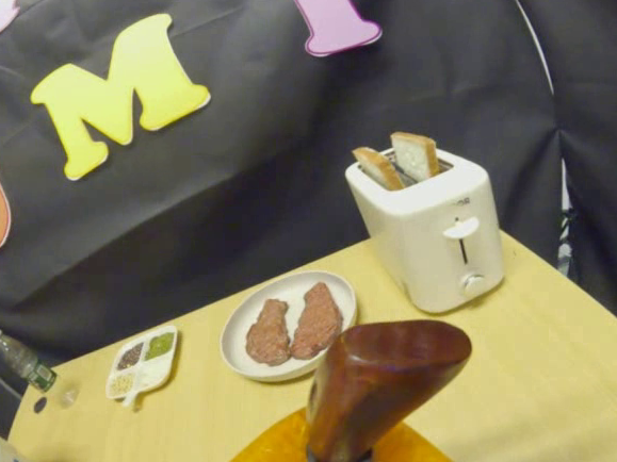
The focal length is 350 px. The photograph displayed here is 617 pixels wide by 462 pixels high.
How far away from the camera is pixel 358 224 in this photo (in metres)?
0.714

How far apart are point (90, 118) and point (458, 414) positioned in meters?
0.808

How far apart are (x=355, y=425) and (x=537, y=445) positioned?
235 millimetres

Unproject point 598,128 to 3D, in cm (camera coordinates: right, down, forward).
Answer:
(64.5, -30.1, 53.9)

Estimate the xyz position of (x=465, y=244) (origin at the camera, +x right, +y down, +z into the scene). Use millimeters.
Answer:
(150, 11, 306)

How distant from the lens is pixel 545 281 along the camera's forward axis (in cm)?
32.8

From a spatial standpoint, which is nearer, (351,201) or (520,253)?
(520,253)

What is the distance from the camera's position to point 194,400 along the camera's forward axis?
0.371m

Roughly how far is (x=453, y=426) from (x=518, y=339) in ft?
0.400

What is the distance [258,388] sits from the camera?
356 millimetres

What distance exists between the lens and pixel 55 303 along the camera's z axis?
0.647 m

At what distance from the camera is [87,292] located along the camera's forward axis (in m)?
0.656

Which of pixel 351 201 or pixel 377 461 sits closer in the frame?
pixel 377 461

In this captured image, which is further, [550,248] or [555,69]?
[550,248]

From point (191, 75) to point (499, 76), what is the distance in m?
0.656

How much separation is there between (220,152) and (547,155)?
772mm

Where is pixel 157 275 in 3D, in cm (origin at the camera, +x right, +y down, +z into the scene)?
(-32.4, 9.8, 67.8)

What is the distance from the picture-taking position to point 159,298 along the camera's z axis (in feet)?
2.280

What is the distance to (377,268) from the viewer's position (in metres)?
0.483

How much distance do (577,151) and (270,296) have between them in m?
0.819

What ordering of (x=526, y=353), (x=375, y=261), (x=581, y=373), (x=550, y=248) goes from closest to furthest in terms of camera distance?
1. (x=581, y=373)
2. (x=526, y=353)
3. (x=375, y=261)
4. (x=550, y=248)

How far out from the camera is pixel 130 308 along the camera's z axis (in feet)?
2.260

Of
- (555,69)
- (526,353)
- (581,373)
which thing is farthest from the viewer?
(555,69)
